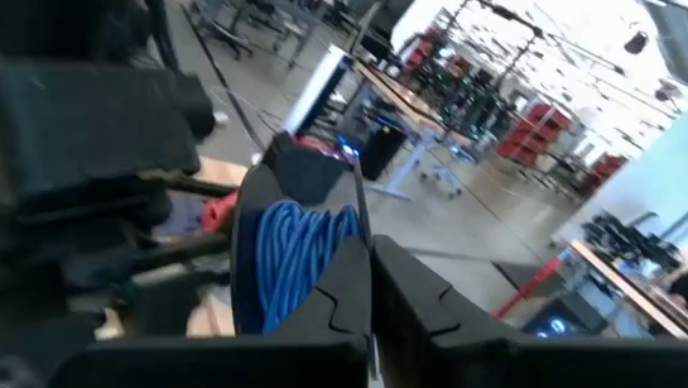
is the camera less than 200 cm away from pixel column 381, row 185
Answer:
No.
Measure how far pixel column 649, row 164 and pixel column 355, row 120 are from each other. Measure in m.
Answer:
3.548 m.
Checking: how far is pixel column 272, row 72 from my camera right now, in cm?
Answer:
452.7 cm.
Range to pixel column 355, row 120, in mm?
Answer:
3647 mm.
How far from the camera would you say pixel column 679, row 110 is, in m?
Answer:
4.658 m.
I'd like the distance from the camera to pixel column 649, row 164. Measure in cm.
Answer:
471.9 cm.
